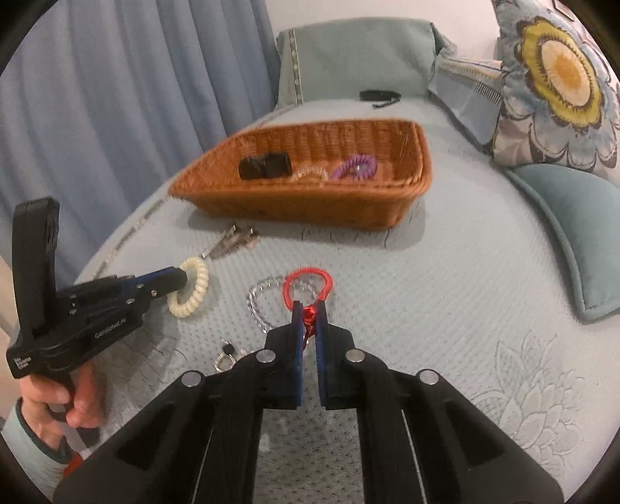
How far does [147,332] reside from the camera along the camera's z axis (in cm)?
18.1

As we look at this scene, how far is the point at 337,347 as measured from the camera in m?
0.085

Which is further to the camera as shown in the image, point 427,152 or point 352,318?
point 427,152

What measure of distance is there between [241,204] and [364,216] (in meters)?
0.125

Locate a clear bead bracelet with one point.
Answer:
[263, 300]

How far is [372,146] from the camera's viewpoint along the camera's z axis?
0.972 ft

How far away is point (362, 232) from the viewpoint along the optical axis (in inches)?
8.73

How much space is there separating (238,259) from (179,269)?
5.9 centimetres

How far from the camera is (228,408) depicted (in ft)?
0.173

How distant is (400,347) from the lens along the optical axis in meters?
0.139

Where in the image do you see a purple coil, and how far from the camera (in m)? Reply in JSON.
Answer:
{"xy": [355, 166], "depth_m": 0.250}

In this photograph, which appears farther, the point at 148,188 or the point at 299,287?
the point at 148,188

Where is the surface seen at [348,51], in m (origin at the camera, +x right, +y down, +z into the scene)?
(0.183, -0.935, 0.812)

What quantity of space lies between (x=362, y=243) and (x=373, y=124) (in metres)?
0.184

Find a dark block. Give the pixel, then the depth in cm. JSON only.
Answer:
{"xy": [266, 166], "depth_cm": 25.3}

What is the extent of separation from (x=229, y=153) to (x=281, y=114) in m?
0.620

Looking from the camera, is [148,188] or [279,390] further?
[148,188]

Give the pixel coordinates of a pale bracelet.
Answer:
[310,172]

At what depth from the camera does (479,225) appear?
0.207 m

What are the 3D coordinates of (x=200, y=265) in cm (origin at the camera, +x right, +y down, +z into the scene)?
(-9.6, 1.2, 19.5)

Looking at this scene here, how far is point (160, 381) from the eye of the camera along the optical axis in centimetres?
14.5
